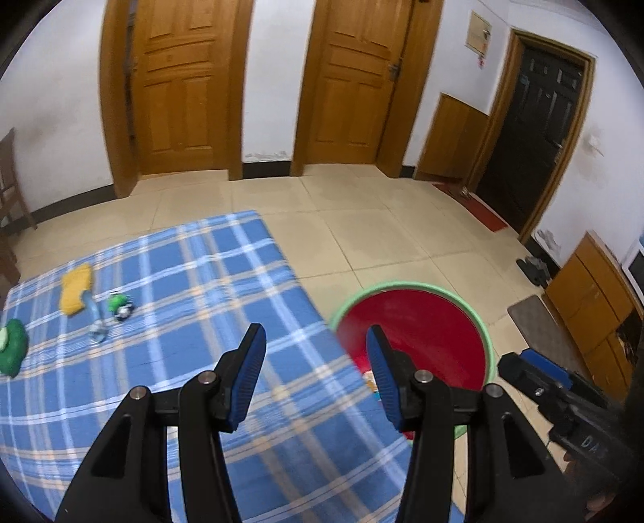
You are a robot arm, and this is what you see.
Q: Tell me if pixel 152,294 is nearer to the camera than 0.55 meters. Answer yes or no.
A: Yes
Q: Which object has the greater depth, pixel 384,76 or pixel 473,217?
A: pixel 473,217
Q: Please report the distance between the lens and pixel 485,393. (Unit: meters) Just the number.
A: 0.06
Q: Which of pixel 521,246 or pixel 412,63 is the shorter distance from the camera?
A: pixel 412,63
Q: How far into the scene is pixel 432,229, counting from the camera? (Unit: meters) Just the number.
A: 1.52
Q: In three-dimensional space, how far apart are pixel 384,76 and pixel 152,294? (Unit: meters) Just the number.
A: 2.18
